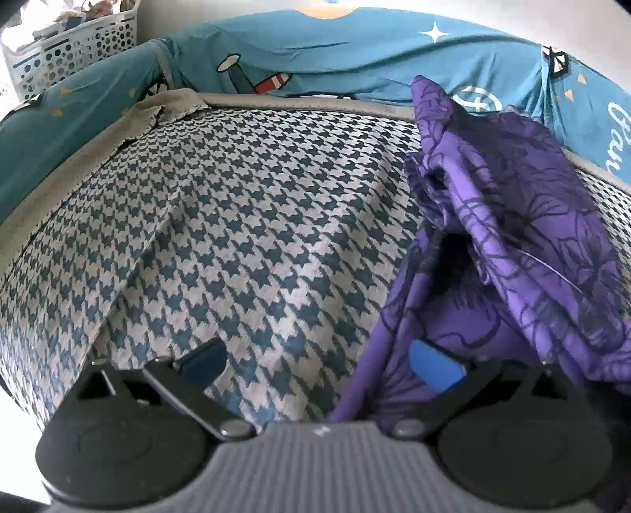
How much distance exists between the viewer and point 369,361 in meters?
0.155

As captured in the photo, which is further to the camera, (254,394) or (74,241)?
(74,241)

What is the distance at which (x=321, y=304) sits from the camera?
0.579ft

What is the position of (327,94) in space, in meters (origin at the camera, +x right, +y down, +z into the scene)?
(0.007, -0.276, 0.394)

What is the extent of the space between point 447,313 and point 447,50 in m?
0.379

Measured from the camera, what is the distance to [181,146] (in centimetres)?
31.3

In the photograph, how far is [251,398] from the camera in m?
0.146

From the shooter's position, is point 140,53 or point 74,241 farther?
point 140,53

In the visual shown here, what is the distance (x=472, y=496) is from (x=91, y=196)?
403 millimetres

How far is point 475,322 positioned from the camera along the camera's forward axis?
0.542ft

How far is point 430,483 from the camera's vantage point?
0.043 m

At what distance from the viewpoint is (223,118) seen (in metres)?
0.361

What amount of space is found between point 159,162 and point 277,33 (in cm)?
28.6

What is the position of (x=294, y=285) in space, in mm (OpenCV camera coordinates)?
(-18, 6, 191)

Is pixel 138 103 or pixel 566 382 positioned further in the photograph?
pixel 138 103

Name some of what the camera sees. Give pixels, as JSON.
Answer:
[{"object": "white perforated basket", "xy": [75, 47]}]

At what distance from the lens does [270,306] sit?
185 mm

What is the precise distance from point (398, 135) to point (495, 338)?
10.39 inches
